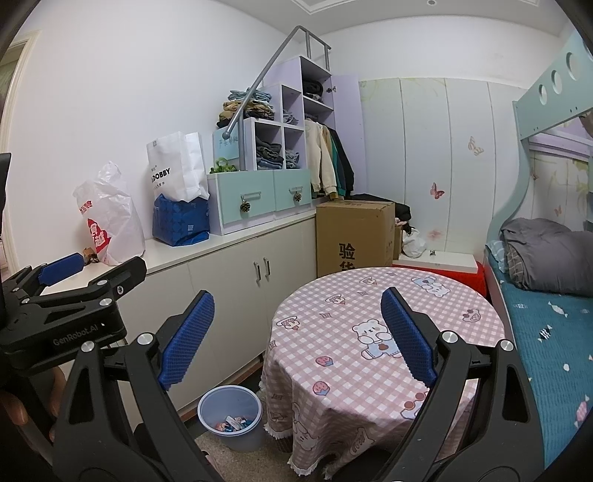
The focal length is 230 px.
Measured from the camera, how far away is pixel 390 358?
34.6cm

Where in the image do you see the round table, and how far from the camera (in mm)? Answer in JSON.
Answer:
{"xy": [374, 297], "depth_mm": 569}

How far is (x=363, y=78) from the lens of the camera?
66.50 inches

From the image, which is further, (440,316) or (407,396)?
(440,316)

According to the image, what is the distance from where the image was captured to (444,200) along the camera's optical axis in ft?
5.118

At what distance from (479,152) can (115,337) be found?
204.7cm

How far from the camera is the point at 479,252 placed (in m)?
1.445

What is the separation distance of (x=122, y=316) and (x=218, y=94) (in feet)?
4.559

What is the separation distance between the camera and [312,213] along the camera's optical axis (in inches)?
58.96

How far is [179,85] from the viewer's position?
104.1 centimetres

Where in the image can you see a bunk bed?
[549,334]

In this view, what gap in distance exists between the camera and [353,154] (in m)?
1.847

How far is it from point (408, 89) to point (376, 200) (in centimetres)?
102.1

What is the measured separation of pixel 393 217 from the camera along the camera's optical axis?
141.9 cm

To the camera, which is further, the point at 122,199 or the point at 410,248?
the point at 410,248

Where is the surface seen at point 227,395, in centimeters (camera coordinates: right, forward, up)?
(-28.5, 71.5, -68.0)

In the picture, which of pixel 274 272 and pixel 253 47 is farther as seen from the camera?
pixel 253 47

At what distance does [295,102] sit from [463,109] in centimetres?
135.5

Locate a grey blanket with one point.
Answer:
(545, 256)

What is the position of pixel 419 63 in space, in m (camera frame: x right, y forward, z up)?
(1.043, 1.371, 1.406)
